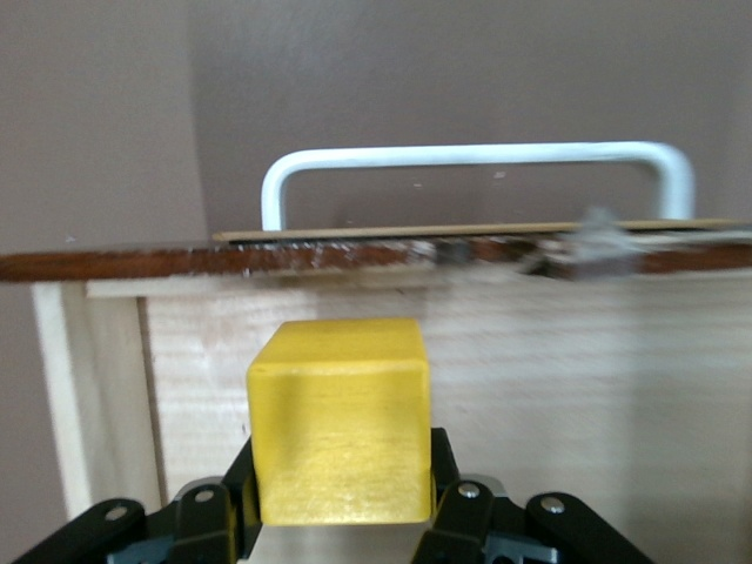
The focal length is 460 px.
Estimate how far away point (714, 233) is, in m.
0.143
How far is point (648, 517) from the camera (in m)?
0.243
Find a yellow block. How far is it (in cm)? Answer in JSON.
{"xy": [341, 421], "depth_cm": 11.8}
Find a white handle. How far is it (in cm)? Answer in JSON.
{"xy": [476, 155], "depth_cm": 17.0}
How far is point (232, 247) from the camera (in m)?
0.139
